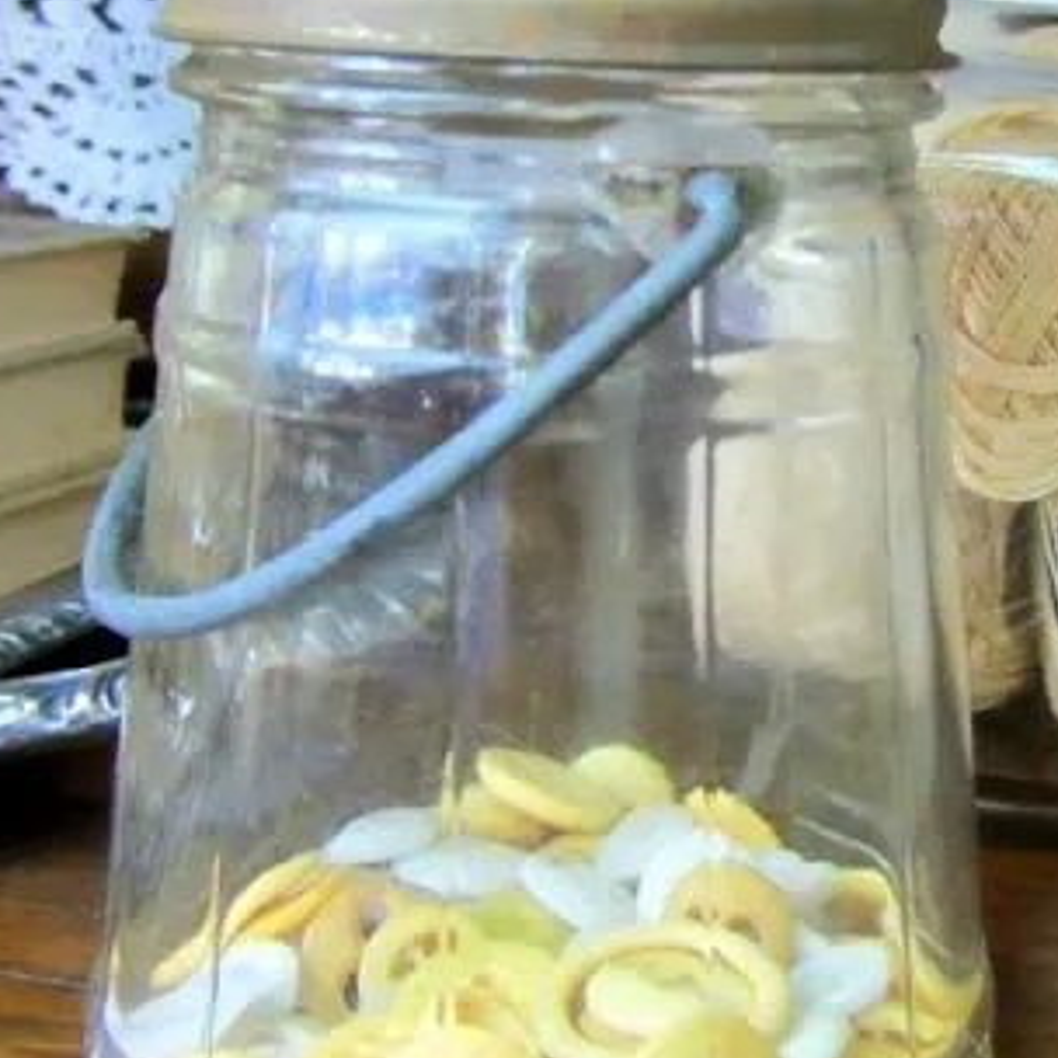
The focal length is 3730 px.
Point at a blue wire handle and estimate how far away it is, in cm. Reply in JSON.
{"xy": [429, 468], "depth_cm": 33.7}
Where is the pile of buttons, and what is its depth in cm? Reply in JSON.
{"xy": [541, 1052], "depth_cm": 34.6}
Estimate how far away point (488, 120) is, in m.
0.35
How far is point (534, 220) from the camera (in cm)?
36.0
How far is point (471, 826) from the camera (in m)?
0.39
